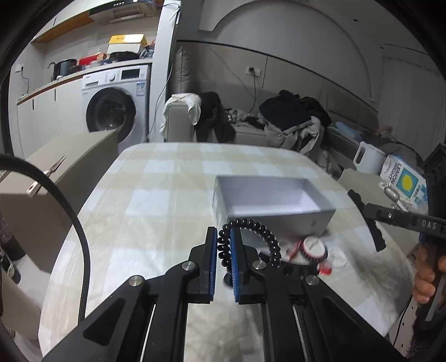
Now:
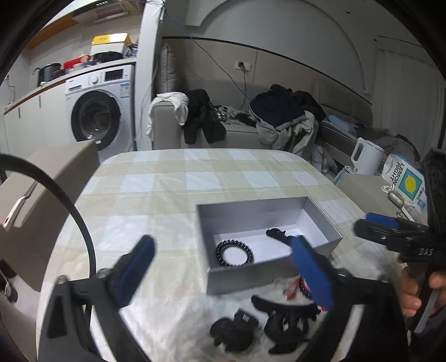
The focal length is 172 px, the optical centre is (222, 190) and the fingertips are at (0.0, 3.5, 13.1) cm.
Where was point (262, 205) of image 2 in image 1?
[270, 184]
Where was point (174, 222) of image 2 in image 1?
[194, 196]
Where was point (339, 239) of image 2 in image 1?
[332, 210]
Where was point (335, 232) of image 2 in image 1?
[331, 205]
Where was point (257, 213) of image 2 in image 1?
[266, 189]
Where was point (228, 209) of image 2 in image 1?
[242, 184]
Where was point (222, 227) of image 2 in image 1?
[236, 199]
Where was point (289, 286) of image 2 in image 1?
[291, 248]
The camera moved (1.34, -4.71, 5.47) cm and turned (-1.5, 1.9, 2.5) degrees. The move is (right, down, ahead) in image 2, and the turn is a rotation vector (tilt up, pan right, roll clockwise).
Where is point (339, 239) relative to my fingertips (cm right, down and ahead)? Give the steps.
Same point in image 1: (332, 210)
Lens distortion: too large to triangulate
Depth by eye ≈ 18.2 cm
Right of the camera ≈ 15.3 cm
Down from the camera ≈ 6.4 cm
Offset = (right, down, depth) − fingertips = (15.3, 6.4, 18.2) − (0.0, 3.5, 13.1) = (15.3, 2.9, 5.1) cm
Is that point where the fingertips would close? no
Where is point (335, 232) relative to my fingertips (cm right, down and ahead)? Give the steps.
Same point in image 1: (331, 205)
Lens distortion: too large to triangulate
Depth by eye ≈ 19.6 cm
Right of the camera ≈ 15.6 cm
Down from the camera ≈ 5.8 cm
Offset = (right, down, depth) − fingertips = (15.6, 5.8, 19.6) − (0.0, 3.5, 13.1) = (15.6, 2.3, 6.5) cm
Is that point where the fingertips would close? no
